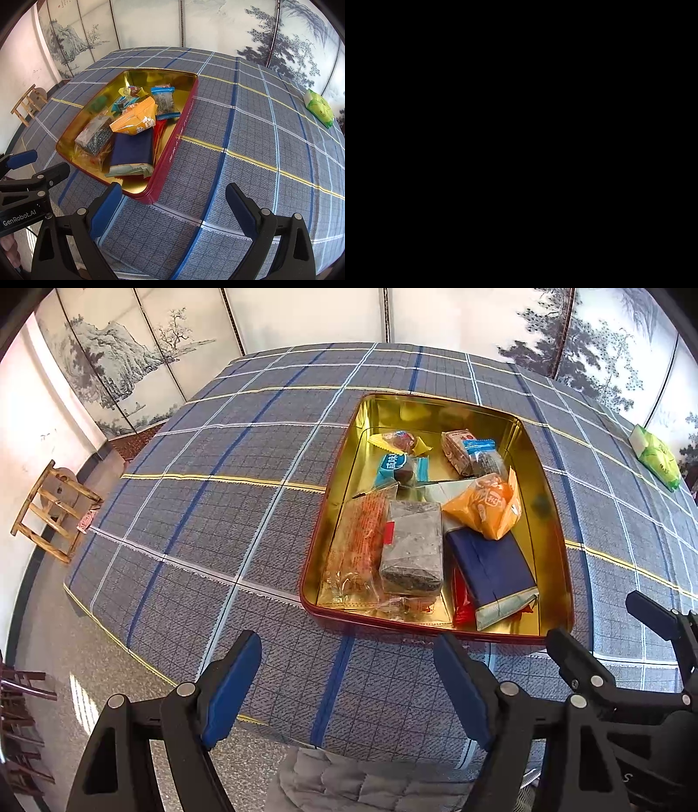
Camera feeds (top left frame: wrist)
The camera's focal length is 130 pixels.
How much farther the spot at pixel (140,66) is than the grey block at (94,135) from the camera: 0.226 m.
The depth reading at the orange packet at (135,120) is 0.152 m.
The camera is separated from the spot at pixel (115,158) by 0.155 m.
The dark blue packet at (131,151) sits 0.160 m from the camera.
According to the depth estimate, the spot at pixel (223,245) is 0.117 m from the camera.
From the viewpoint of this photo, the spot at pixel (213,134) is 0.205 m away.
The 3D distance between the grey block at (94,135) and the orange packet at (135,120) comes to 0.059 m.
